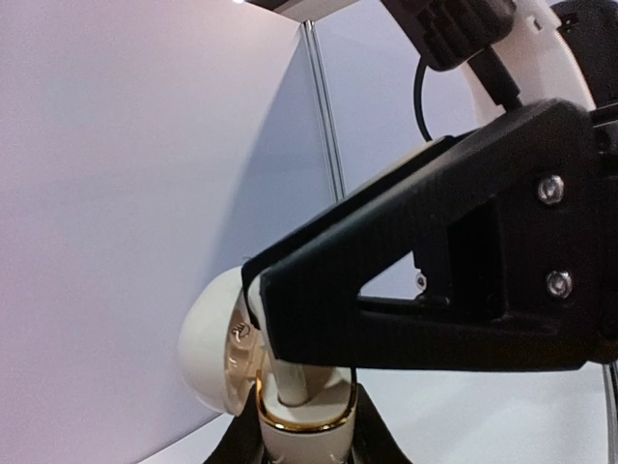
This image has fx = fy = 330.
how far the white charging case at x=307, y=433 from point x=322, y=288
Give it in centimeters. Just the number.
3.4
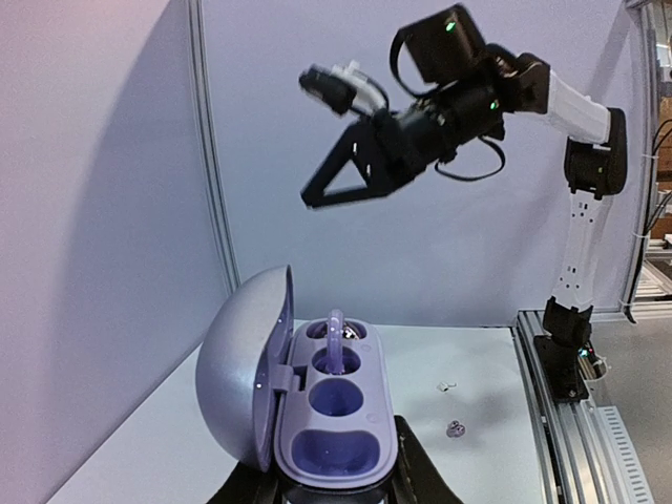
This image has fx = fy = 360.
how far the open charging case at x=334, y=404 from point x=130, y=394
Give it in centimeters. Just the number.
66.7
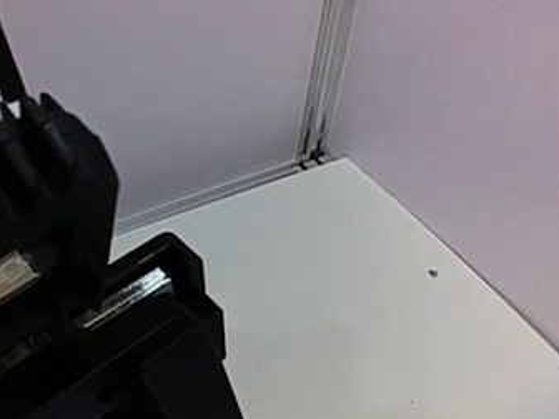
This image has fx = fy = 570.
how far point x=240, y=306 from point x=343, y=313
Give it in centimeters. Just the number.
11.5
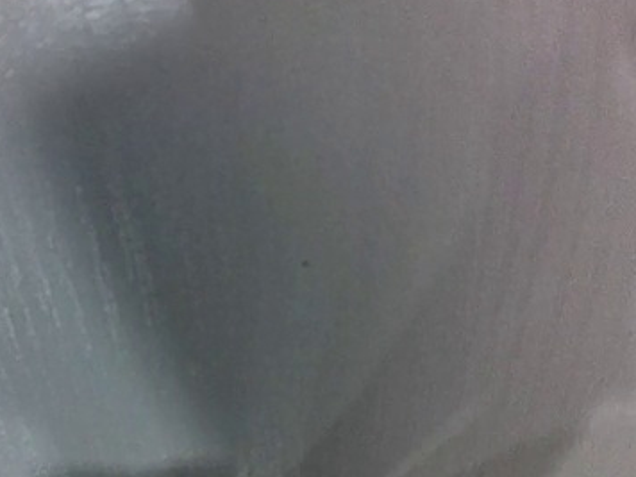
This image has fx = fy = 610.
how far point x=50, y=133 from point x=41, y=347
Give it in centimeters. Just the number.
2.6
